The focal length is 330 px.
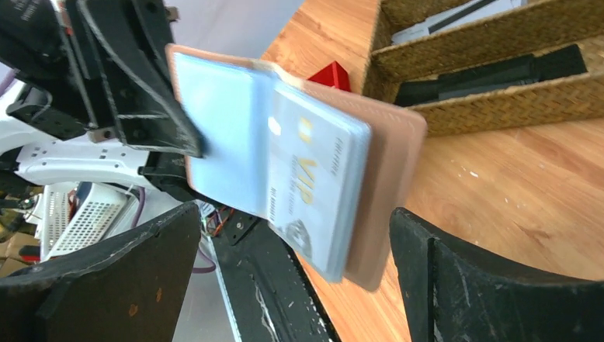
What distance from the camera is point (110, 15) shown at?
0.703ft

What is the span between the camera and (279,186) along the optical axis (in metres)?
0.19

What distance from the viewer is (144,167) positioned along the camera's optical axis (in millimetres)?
459

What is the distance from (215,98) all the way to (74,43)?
0.12 m

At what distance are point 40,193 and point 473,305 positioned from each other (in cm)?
141.9

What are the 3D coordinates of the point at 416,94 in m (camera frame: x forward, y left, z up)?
(0.384, -0.133, 0.089)

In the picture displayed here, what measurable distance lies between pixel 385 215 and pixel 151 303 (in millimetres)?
99

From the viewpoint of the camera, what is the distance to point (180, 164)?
0.46 meters

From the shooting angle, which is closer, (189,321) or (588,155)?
(588,155)

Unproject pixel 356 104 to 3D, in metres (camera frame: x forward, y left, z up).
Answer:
(0.139, -0.023, 0.028)

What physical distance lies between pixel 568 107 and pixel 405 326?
9.04 inches

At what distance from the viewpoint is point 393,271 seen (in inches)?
13.02

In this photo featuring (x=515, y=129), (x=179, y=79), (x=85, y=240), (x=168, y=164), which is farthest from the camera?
(x=85, y=240)

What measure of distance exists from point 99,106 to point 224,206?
32.6 centimetres

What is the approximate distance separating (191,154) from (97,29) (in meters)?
0.10

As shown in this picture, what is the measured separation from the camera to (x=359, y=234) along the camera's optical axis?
0.527 feet

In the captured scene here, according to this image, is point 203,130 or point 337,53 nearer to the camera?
point 203,130

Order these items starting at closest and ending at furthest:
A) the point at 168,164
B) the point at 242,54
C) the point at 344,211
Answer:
the point at 344,211 → the point at 168,164 → the point at 242,54

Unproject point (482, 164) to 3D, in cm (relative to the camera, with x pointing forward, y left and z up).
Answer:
(31.3, -17.2, 0.6)

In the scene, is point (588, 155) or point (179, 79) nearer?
point (179, 79)

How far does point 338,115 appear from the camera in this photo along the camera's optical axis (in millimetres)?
137

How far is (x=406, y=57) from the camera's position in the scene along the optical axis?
1.219ft

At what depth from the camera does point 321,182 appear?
15.6 centimetres
